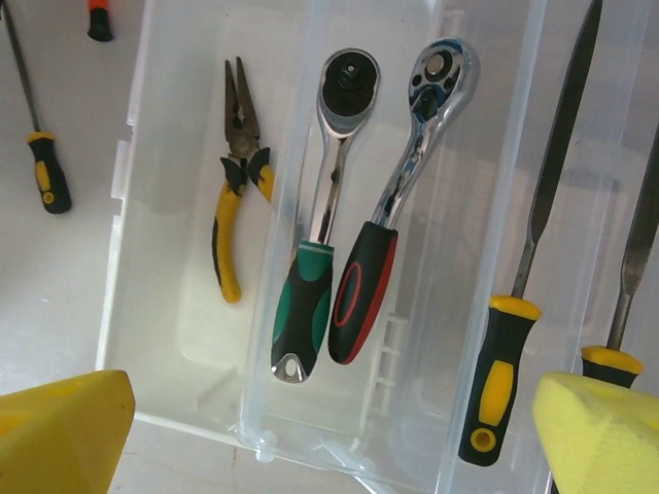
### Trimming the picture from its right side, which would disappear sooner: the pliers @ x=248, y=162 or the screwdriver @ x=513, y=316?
the screwdriver

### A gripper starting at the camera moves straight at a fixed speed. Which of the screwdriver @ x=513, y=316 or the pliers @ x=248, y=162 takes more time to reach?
the pliers

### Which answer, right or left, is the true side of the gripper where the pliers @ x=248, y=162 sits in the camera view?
left

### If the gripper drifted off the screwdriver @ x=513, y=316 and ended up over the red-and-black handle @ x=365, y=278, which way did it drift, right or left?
left

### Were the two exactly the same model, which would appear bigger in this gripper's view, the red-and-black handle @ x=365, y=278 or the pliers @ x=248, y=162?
the red-and-black handle

